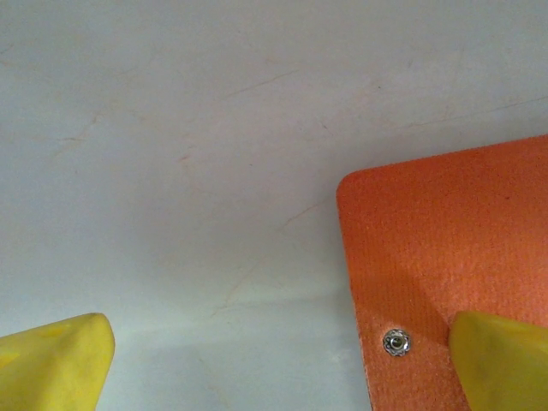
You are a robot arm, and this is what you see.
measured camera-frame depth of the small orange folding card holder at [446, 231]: 9.6 cm
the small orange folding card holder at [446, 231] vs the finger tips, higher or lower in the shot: higher
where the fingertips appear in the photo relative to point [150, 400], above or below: above
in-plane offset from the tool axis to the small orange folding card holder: right by 4.8 cm, then up by 2.4 cm
